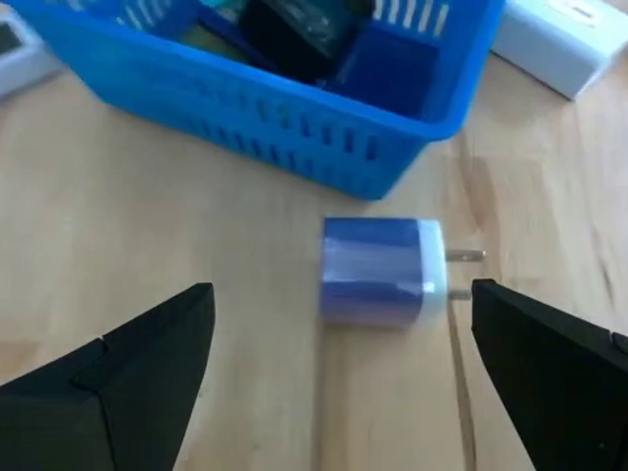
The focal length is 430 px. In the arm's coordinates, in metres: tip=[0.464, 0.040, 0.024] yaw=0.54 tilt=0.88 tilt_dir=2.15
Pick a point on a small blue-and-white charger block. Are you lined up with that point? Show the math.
Small blue-and-white charger block: pixel (382, 272)
Where the gripper would land, going straight down: (351, 317)
Gap right in the picture ≈ 0.008 m
Gap up in the picture ≈ 0.010 m
Picture right, in the arm's axes = (cos(yaw), sin(yaw)) = (cos(0.54), sin(0.54)) = (0.858, 0.514)
Picture up, in the arm's axes = (-sin(yaw), cos(yaw)) = (-0.514, 0.858)
Move = gap right × picture right + gap up × picture up = 0.008 × (0.858, 0.514) + 0.010 × (-0.514, 0.858) = (0.002, 0.013) m
Goal = tip + move = (0.464, 0.040) + (0.002, 0.013) = (0.466, 0.053) m
Length of the move = √(0.002² + 0.013²) = 0.013 m
Lined up (within 0.02 m)? 0.013 < 0.02, so yes
